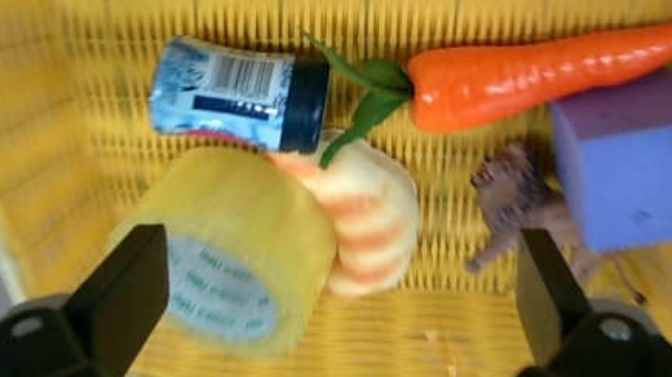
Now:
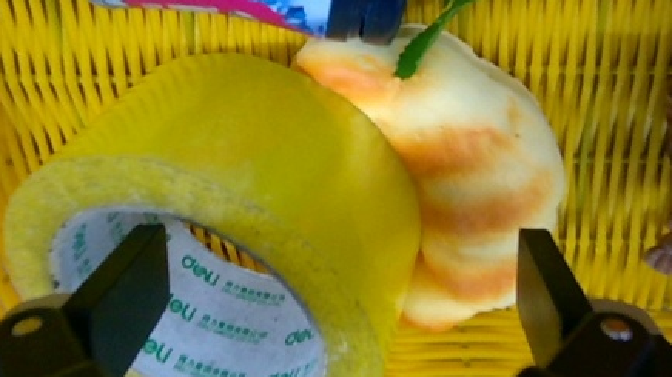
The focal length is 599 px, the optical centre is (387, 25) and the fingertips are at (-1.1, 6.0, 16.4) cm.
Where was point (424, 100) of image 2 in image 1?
[334, 180]
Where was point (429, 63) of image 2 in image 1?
[338, 159]
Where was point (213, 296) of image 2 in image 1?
[218, 276]
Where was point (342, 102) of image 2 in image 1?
[290, 179]
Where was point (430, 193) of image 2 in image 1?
[339, 227]
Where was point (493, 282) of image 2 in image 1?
[375, 275]
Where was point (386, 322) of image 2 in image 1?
[308, 297]
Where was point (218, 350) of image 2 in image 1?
[220, 305]
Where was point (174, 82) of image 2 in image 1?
[199, 165]
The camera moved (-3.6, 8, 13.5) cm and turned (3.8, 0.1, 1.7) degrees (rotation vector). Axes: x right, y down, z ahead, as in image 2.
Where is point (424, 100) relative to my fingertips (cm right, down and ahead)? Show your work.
Match in image 1: (334, 180)
Lens distortion: small
Without the rotation = (334, 180) rotated by (-3.8, -0.1, -1.7) degrees = (337, 225)
Parallax in y = 225 - 100 = 125 px
Pixels from centre = 225 - 25 = 200 px
Depth = (focal length * move down - pixels from centre * move ahead) / parallax = (599 * 8 - 200 * 13.5) / 125 = (4792 - 2700) / 125 = 2092 / 125 = 16.7 cm
Right of the camera = (x - centre x) * depth / focal length = (424 - 387) * 16.7 / 599 = 1.0 cm
Down from the camera = (y - centre y) * depth / focal length = (100 - 25) * 16.7 / 599 = 2.1 cm
From the fingertips = (right, down, depth) - fingertips = (1.0, 2.1, 16.7) - (-1.1, 6.0, 16.4) = (2.1, -3.9, 0.3) cm
Between the fingers? no
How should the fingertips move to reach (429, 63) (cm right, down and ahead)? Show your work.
Match in image 1: (338, 159)
Lens distortion: small
Without the rotation = (338, 159) rotated by (-3.8, -0.1, -1.7) degrees = (341, 203)
Parallax in y = 203 - 63 = 140 px
Pixels from centre = 203 - 25 = 178 px
Depth = (focal length * move down - pixels from centre * move ahead) / parallax = (599 * 8 - 178 * 13.5) / 140 = (4792 - 2403) / 140 = 2389 / 140 = 17.1 cm
Right of the camera = (x - centre x) * depth / focal length = (429 - 387) * 17.1 / 599 = 1.2 cm
Down from the camera = (y - centre y) * depth / focal length = (63 - 25) * 17.1 / 599 = 1.1 cm
From the fingertips = (right, down, depth) - fingertips = (1.2, 1.1, 17.1) - (-1.1, 6.0, 16.4) = (2.3, -4.9, 0.7) cm
Between the fingers? no
